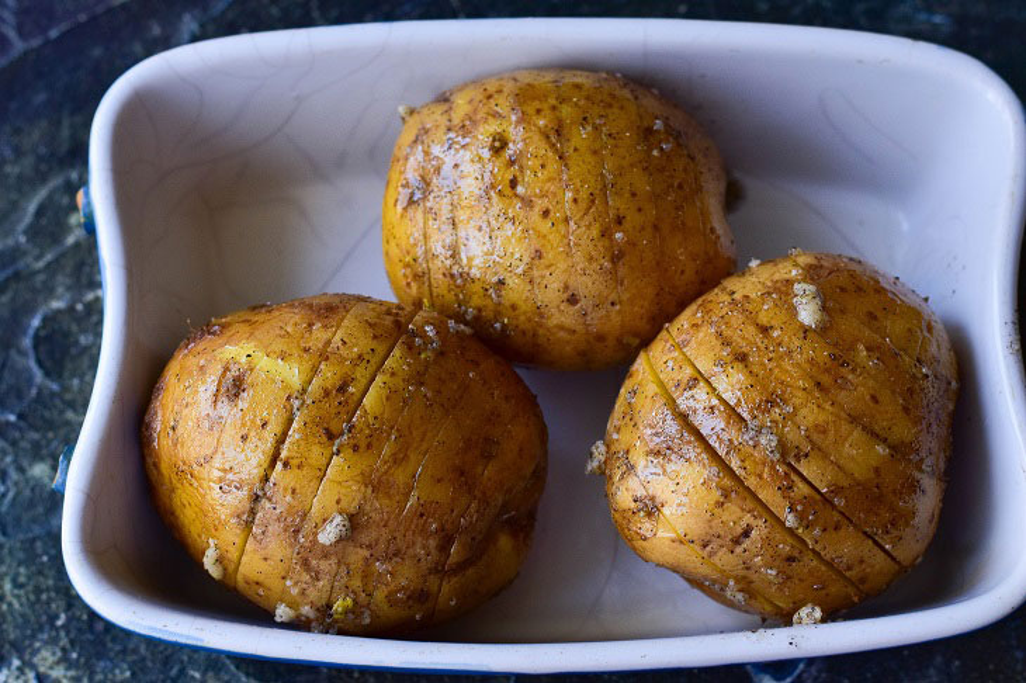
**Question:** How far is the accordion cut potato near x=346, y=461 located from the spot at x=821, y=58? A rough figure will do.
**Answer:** I'd say 160mm.

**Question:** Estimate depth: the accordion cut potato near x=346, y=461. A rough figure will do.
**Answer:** Depth: 330mm.

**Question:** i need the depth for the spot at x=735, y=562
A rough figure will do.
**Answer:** About 334mm from the camera.

